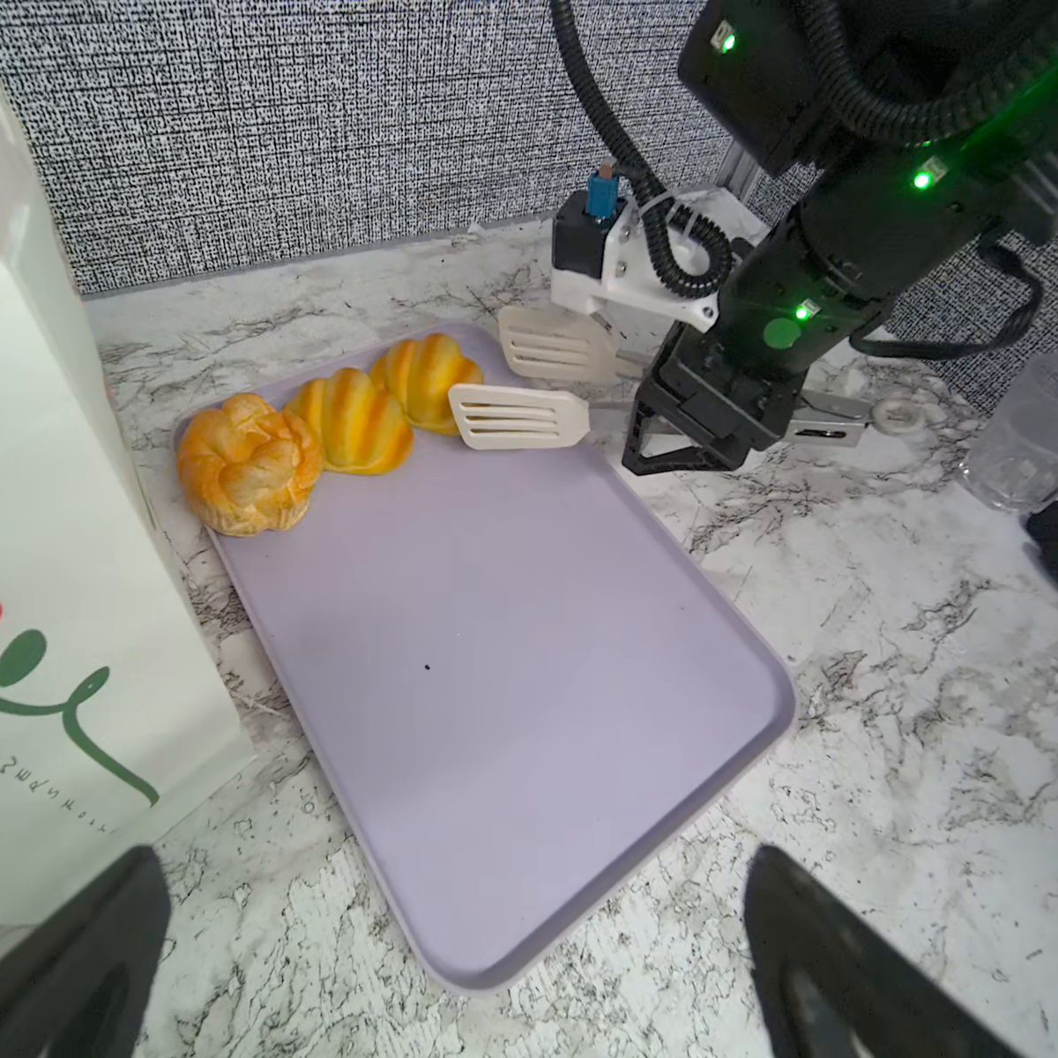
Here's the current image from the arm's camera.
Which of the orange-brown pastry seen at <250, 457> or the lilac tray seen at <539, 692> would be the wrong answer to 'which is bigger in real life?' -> The orange-brown pastry.
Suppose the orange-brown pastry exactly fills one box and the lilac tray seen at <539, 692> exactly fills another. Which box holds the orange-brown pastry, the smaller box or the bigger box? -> The smaller box.
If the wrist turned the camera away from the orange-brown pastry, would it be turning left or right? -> Right.
